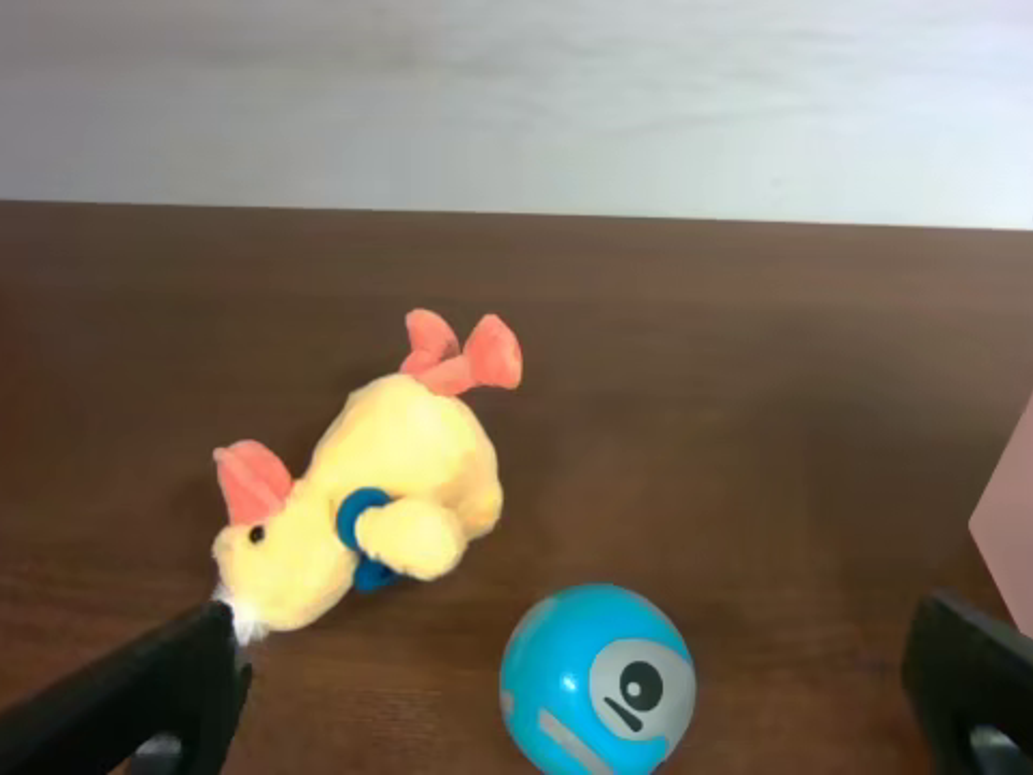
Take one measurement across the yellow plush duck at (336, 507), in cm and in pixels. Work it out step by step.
True span ≈ 13.3 cm
Opposite edges: (217, 592), (520, 378)
Span in pixels = √((520 − 217)² + (592 − 378)²) = 371 px
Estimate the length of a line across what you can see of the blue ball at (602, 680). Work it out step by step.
True span ≈ 5.4 cm
Opposite edges: (502, 680), (694, 680)
Span in pixels = 694 − 502 = 192 px
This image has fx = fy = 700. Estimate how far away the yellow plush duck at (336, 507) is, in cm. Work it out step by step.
Distance = focal length × true span ÷ span in pixels = 700 × 13.3 ÷ 371 = 25.1 cm
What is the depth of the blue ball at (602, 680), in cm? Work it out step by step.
Distance = focal length × true span ÷ span in pixels = 700 × 5.4 ÷ 192 = 19.7 cm
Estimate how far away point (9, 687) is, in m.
0.240
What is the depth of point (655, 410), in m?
0.378
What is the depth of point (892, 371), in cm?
41.3
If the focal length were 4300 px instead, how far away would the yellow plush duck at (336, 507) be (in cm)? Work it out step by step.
Distance = focal length × true span ÷ span in pixels = 4300 × 13.3 ÷ 371 = 154.2 cm
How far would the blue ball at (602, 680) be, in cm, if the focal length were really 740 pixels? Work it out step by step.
Distance = focal length × true span ÷ span in pixels = 740 × 5.4 ÷ 192 = 20.8 cm
